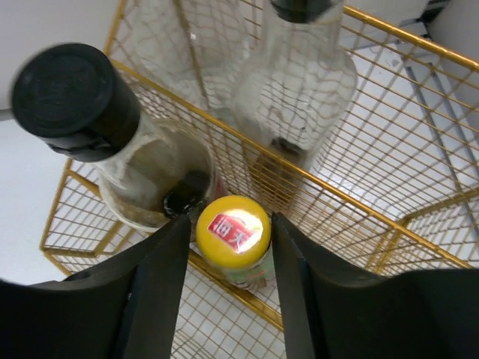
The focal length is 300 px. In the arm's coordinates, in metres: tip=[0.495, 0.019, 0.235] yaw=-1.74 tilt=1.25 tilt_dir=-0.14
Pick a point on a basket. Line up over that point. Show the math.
Basket: at (390, 201)
Where the gripper would land: (230, 219)
Error right in the image ~ 0.157 m
Error up in the image ~ 0.064 m
Image right, in the arm's axes = (cos(yaw), sin(yaw)) = (cos(-1.74), sin(-1.74)) = (-0.168, -0.986)
Image up, in the arm's axes = (-sin(yaw), cos(yaw)) = (0.986, -0.168)
Move = error right * image right + error up * image up = 0.157 * (-0.168, -0.986) + 0.064 * (0.986, -0.168) = (0.037, -0.166) m
Goal = tip + move = (0.495, 0.019) + (0.037, -0.166) = (0.532, -0.147) m
Distance to move = sqrt(0.037**2 + (-0.166)**2) = 0.170 m
Lined up before the move (within 0.02 m)? 0.170 >= 0.02, so no
